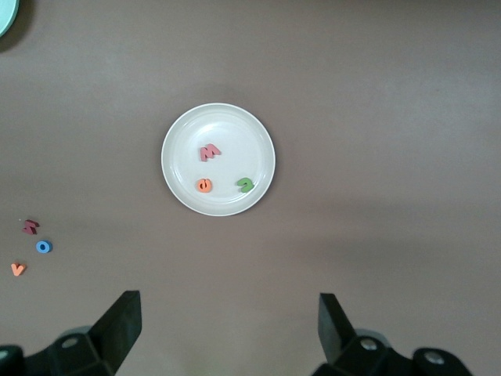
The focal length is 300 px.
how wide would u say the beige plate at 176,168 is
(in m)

0.200 meters

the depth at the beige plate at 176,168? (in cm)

54.7 centimeters

